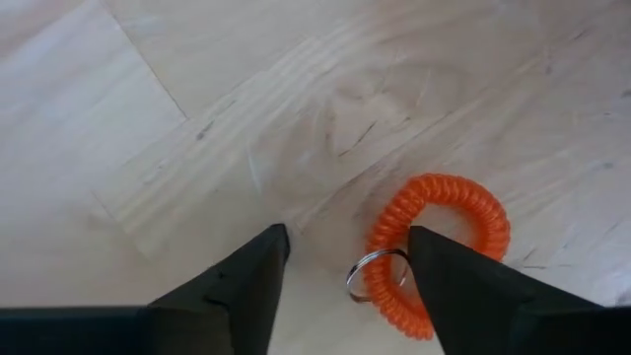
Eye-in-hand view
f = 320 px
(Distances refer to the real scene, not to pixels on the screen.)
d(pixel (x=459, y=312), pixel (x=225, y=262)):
57 millimetres
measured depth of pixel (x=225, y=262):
76 millimetres
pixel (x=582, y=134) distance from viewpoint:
107 millimetres
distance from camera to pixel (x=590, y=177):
109 millimetres
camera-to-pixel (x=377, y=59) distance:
99 millimetres
